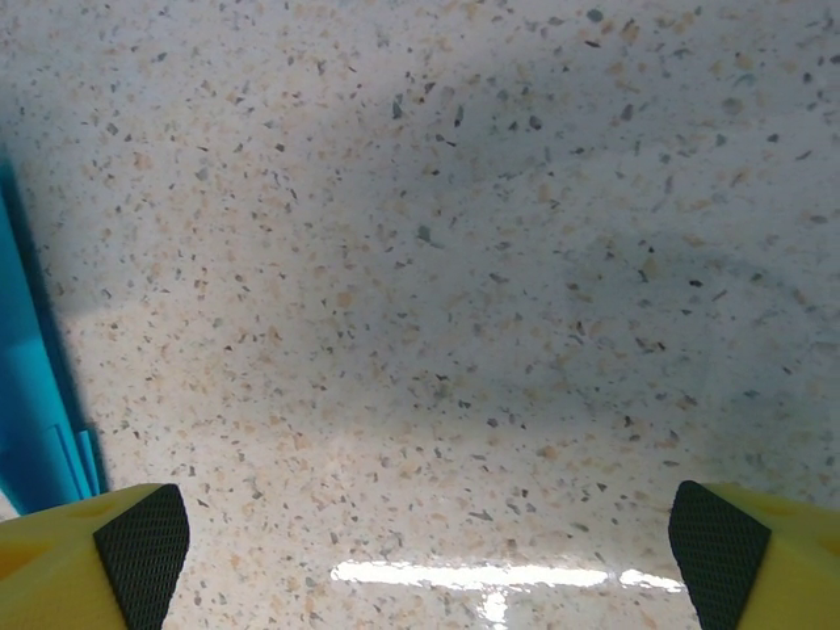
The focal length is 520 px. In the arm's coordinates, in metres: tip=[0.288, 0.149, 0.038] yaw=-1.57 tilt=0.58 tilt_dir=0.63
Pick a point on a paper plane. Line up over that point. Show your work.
Paper plane: at (26, 394)
Going straight down, the gripper lands at: (475, 465)
Offset right in the image: about -0.153 m
Offset up in the image: about 0.010 m
Image right, in the arm's axes = (cos(yaw), sin(yaw)) = (cos(-1.57), sin(-1.57)) = (0.001, -1.000)
Image up, in the arm's axes = (-sin(yaw), cos(yaw)) = (1.000, 0.001)
Move = offset right * image right + offset up * image up = -0.153 * (0.001, -1.000) + 0.010 * (1.000, 0.001) = (0.010, 0.153) m
Target = tip + move = (0.288, 0.149) + (0.010, 0.153) = (0.298, 0.302) m
Distance to move = sqrt(0.010^2 + 0.153^2) = 0.153 m
Lined up before the move (within 0.02 m)? 0.153 >= 0.02, so no
